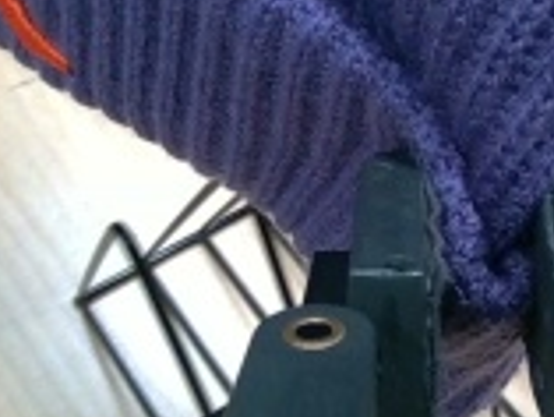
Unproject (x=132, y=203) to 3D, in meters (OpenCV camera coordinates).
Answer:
(-0.070, -0.003, 0.405)

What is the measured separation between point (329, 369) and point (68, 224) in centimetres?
35.2

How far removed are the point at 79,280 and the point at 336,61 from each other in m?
0.31

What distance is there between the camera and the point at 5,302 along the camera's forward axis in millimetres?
375

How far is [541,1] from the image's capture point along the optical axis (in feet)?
0.23

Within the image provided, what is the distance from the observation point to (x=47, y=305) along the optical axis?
0.37 metres

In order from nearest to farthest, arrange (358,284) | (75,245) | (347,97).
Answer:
1. (358,284)
2. (347,97)
3. (75,245)

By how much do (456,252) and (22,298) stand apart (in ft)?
1.05

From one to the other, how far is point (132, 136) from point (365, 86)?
35.2 centimetres

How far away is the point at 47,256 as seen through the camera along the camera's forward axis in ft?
1.27

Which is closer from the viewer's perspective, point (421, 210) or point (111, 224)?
point (421, 210)

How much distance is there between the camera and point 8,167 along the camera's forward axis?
0.42m

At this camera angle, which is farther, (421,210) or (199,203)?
(199,203)

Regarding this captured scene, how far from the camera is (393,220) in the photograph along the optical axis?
80 mm

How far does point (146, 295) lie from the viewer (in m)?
0.38

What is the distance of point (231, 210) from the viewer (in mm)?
397

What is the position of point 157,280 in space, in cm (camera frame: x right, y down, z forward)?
(-5.4, 3.4, 37.9)
